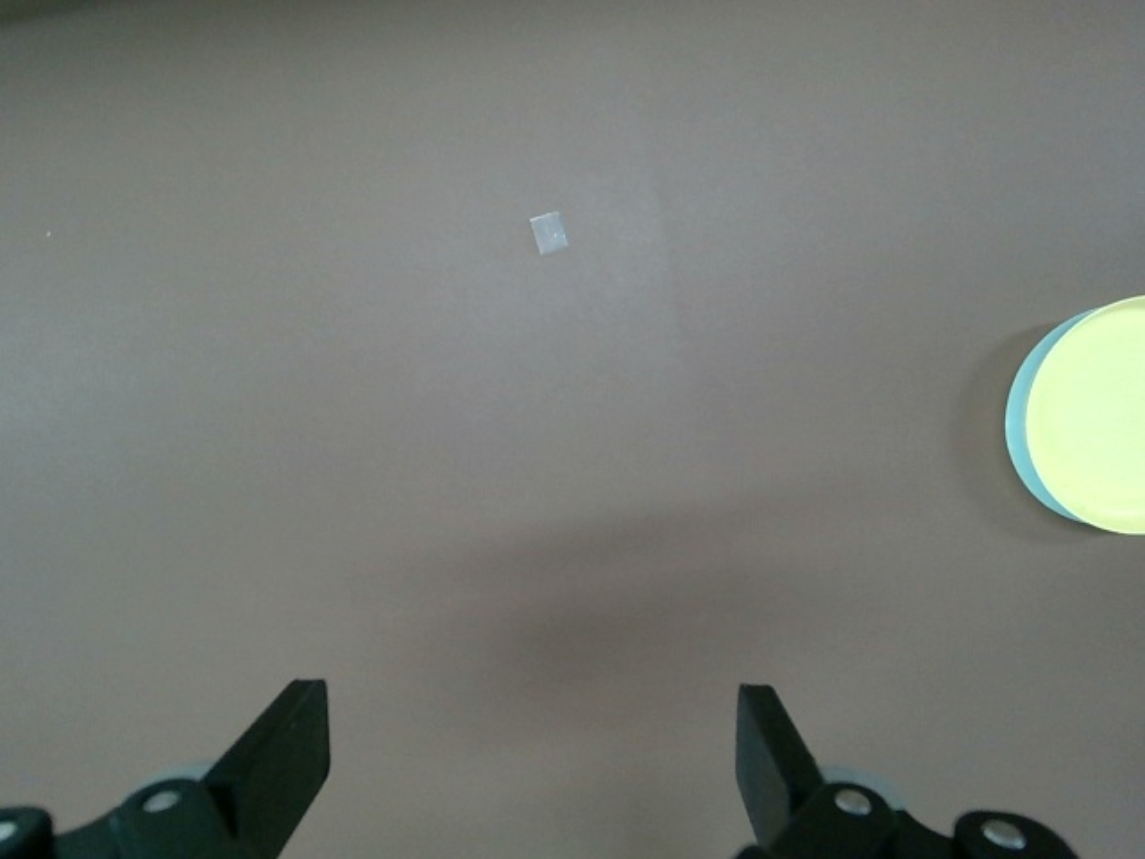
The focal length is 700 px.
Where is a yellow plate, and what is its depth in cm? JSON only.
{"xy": [1095, 416], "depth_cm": 54.7}
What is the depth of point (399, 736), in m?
0.614
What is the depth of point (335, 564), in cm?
59.8
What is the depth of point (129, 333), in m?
0.580
